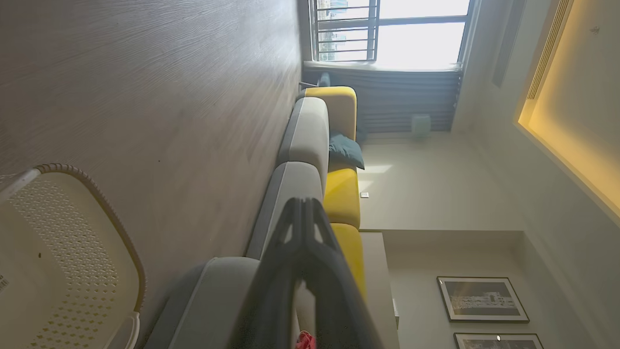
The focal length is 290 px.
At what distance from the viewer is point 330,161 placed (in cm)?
273.7

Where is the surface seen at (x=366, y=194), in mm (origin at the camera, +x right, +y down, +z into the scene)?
(568, 200, 2898)

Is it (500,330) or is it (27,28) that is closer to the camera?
(27,28)

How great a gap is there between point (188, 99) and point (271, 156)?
1.03 metres

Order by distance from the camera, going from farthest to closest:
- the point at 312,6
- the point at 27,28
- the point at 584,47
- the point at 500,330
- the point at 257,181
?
1. the point at 312,6
2. the point at 584,47
3. the point at 500,330
4. the point at 257,181
5. the point at 27,28

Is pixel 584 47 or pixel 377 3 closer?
pixel 584 47

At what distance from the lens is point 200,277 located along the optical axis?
30.40 inches

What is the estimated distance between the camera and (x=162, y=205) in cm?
77.8

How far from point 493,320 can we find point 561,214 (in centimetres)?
106.2

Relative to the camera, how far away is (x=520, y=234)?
95.90 inches

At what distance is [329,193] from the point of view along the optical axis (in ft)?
7.96

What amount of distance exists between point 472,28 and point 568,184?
6.794 feet

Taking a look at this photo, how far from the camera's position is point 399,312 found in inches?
85.16

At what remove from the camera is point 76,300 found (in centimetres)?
47.0

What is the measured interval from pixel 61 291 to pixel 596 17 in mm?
3721

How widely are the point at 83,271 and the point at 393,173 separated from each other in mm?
2984

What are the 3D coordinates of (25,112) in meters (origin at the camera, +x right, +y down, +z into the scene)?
(-0.443, -0.096, 0.423)

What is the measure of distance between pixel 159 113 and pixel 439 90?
11.335ft

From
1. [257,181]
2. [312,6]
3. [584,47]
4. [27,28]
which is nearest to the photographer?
[27,28]

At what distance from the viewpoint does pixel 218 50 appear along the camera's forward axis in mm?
1121

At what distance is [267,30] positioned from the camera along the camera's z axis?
6.003 feet

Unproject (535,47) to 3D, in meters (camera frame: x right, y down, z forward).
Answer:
(2.237, -1.260, 2.719)
